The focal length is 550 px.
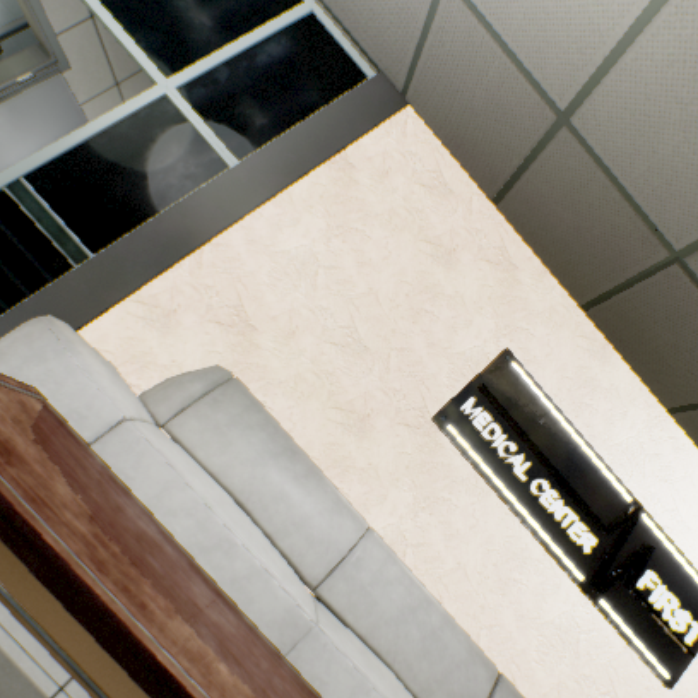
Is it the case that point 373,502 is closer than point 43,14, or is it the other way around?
point 373,502

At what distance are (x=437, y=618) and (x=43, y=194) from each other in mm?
3470

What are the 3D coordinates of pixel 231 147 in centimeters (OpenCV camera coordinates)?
(-75, -131, 389)

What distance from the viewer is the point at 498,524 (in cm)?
345

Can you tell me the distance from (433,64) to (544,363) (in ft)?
6.86

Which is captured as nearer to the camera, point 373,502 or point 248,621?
point 248,621

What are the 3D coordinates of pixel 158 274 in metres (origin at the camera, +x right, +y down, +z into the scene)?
(-1.12, -0.43, 3.52)

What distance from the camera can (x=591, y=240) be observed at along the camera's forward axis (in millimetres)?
3407

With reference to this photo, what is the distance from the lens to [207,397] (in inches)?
124

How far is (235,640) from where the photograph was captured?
1269 mm

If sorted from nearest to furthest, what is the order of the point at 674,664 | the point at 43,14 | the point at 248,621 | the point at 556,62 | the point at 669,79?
the point at 248,621, the point at 669,79, the point at 556,62, the point at 674,664, the point at 43,14

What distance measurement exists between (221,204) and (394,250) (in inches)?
44.9

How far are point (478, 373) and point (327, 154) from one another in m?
1.80

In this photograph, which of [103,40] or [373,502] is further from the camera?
[103,40]

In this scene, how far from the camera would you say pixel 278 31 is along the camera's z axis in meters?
4.15

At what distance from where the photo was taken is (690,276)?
2963 millimetres

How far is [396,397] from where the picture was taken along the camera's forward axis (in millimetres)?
3564

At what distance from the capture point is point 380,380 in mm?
3577

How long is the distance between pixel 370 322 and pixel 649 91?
6.51ft

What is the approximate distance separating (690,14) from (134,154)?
10.3 ft

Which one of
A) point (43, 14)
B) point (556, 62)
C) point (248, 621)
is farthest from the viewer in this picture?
point (43, 14)

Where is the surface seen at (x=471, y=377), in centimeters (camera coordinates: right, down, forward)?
(85, 20, 367)

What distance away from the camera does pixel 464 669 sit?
9.80ft
